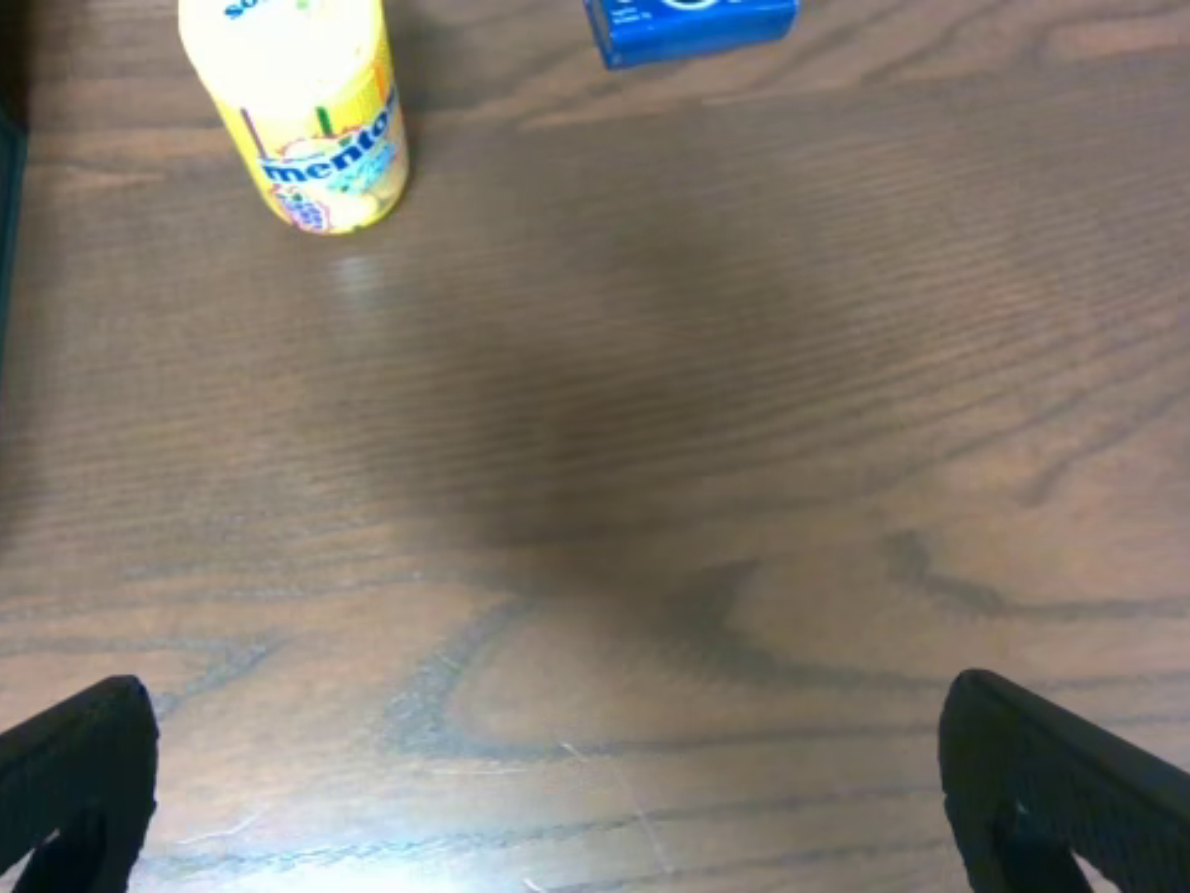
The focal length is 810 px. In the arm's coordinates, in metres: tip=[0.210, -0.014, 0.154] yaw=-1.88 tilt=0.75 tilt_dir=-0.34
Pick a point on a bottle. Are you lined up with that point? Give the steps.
Bottle: pixel (291, 63)
Spot straight below the gripper: (524, 721)
Offset right in the picture ~ -0.066 m
Offset up in the picture ~ 0.170 m
Picture right, in the arm's axes = (cos(yaw), sin(yaw)) = (cos(-1.88), sin(-1.88)) = (-0.304, -0.953)
Picture up, in the arm's axes = (-sin(yaw), cos(yaw)) = (0.953, -0.304)
Move = offset right * picture right + offset up * picture up = -0.066 * (-0.304, -0.953) + 0.170 * (0.953, -0.304) = (0.182, 0.011) m
New position = tip + move = (0.210, -0.014) + (0.182, 0.011) = (0.392, -0.003) m
Length of the move = sqrt(0.182**2 + 0.011**2) = 0.182 m
Lined up (within 0.02 m)? 0.182 >= 0.02, so no
